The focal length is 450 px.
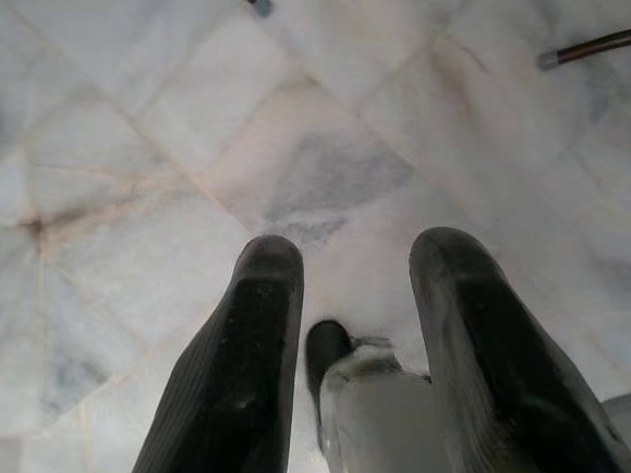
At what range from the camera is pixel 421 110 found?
677 mm

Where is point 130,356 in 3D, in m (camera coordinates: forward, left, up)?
(0.649, 0.269, -0.175)

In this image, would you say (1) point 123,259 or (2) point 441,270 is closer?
(2) point 441,270

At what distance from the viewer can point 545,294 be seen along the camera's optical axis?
0.64m

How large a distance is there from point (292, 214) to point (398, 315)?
21.6 cm

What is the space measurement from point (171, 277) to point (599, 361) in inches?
25.13

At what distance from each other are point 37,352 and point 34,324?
0.04 metres

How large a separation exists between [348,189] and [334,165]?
43mm

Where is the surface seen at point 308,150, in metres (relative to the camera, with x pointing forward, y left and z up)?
(0.674, 0.010, 0.131)

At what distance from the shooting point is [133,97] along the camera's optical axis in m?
0.69

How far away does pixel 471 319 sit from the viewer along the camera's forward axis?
6.8cm

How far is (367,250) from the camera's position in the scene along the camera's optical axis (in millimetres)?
655

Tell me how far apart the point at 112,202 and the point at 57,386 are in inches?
10.98

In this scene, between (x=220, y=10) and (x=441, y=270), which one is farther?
(x=220, y=10)

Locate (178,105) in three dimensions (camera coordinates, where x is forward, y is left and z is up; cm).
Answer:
(68.7, 21.2, 20.3)

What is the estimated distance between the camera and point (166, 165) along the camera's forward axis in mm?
677

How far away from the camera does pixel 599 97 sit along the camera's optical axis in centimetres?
69.4

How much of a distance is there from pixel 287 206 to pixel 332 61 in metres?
0.24

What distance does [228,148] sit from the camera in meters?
0.68

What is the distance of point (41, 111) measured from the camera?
69.3 cm
